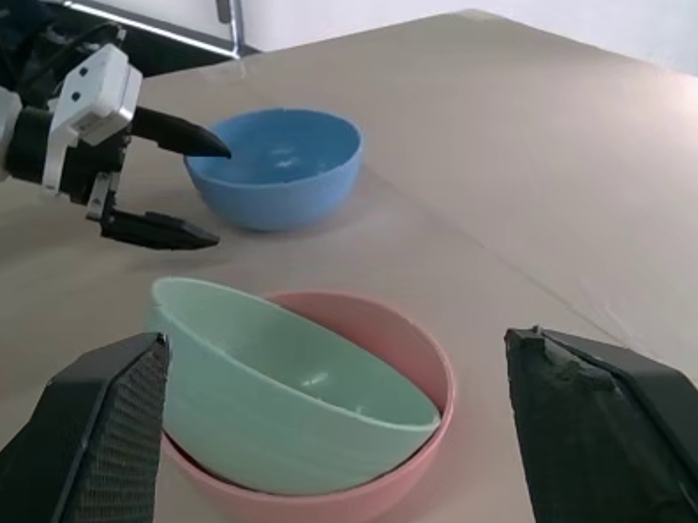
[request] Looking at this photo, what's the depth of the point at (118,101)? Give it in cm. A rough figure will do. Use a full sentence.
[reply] Measured from the camera, the point at (118,101) is 37cm away.
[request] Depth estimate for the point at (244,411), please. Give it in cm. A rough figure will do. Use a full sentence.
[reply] Relative to the camera, the point at (244,411) sits at a depth of 26cm.
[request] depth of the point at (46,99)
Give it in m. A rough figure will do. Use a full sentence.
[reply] The point at (46,99) sits 0.42m from the camera.
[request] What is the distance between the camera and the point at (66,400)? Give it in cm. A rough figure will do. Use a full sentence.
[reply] Relative to the camera, the point at (66,400) sits at a depth of 7cm.
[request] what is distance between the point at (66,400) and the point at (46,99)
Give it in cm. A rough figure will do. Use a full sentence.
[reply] The point at (66,400) and the point at (46,99) are 40cm apart.
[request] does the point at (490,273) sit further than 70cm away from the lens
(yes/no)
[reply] No.
